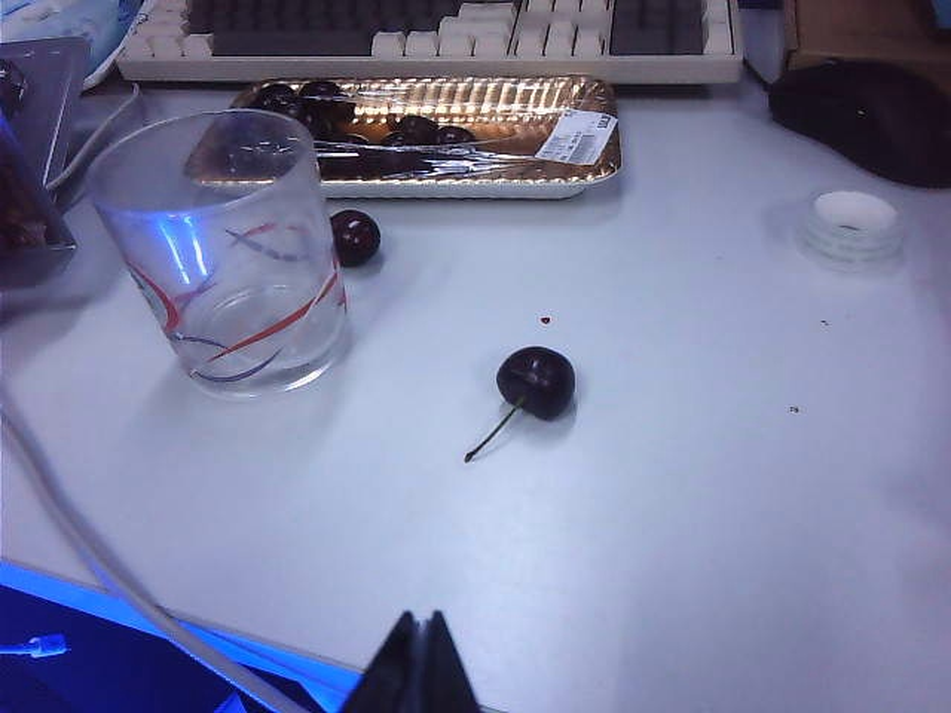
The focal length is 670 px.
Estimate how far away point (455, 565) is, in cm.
22.0
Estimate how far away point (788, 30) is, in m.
0.47
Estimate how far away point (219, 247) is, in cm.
22.7
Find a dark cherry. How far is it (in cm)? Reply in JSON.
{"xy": [354, 229], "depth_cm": 33.1}
